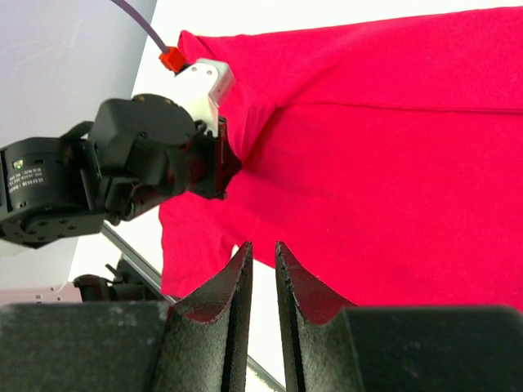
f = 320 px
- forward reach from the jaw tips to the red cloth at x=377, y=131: 230 mm.
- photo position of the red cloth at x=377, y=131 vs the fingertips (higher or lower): Higher.
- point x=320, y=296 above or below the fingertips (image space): Below.
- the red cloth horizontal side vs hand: Right.
